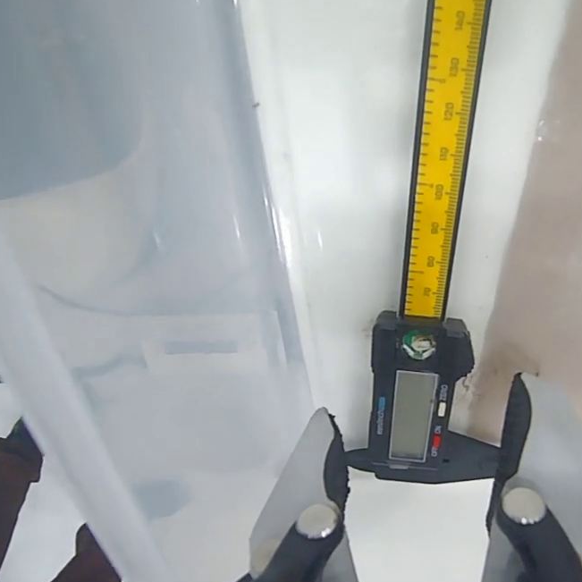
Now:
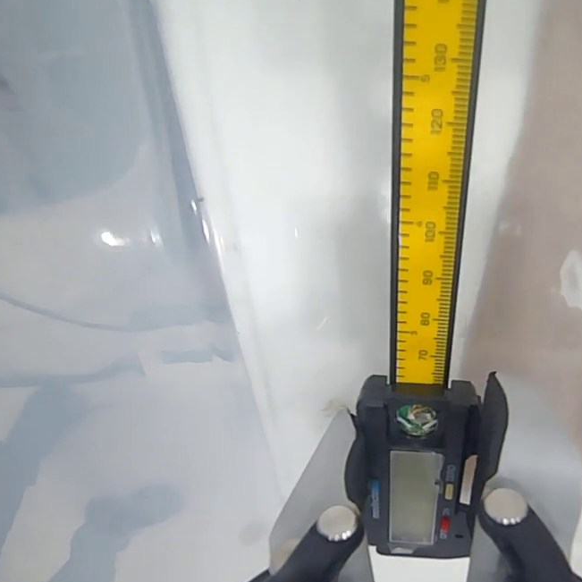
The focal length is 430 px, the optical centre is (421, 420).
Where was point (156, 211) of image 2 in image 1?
[212, 112]
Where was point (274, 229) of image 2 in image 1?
[324, 134]
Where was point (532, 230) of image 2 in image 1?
[571, 134]
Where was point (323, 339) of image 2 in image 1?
[366, 252]
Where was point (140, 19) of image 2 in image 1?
out of view
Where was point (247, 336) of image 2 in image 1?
[291, 250]
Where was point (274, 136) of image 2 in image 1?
[328, 39]
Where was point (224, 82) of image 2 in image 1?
out of view
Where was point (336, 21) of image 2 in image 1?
out of view
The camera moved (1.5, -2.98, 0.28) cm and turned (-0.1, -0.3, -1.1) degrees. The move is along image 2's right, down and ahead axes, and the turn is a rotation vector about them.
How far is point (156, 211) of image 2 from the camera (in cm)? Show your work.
Same point in image 1: (212, 112)
Lens distortion: too large to triangulate
Depth by eye ≈ 10.9 cm
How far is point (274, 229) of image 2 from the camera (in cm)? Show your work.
Same point in image 1: (324, 134)
Lens distortion: too large to triangulate
Depth by eye ≈ 11.8 cm
